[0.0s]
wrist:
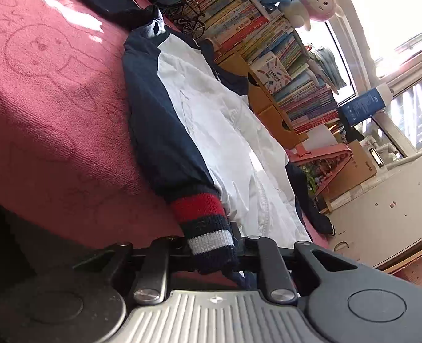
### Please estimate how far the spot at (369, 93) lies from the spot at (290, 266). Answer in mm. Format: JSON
{"result_mm": 1033}

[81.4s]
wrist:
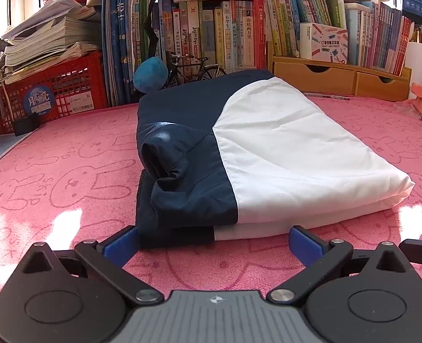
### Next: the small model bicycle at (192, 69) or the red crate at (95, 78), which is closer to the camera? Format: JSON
{"result": "red crate"}

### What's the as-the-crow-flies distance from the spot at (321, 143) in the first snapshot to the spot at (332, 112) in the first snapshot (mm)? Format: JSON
{"result_mm": 151}

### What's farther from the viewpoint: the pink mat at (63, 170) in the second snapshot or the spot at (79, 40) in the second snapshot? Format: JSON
{"result": "spot at (79, 40) in the second snapshot"}

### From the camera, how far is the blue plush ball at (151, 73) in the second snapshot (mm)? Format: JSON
{"result_mm": 418}

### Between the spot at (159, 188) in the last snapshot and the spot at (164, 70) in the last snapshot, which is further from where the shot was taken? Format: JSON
{"result": "spot at (164, 70) in the last snapshot"}

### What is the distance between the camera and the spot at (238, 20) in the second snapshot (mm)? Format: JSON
{"result_mm": 443}

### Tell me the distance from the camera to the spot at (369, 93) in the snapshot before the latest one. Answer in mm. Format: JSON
{"result_mm": 788}

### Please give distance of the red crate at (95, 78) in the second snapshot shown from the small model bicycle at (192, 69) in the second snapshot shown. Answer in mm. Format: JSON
{"result_mm": 217}

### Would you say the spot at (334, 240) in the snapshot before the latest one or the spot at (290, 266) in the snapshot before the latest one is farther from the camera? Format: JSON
{"result": "spot at (334, 240) in the snapshot before the latest one"}

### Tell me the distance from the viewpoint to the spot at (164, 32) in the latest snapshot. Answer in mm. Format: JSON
{"result_mm": 432}

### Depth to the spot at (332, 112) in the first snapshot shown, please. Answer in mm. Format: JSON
{"result_mm": 869}

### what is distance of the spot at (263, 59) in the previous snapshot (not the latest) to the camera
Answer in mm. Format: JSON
{"result_mm": 690}

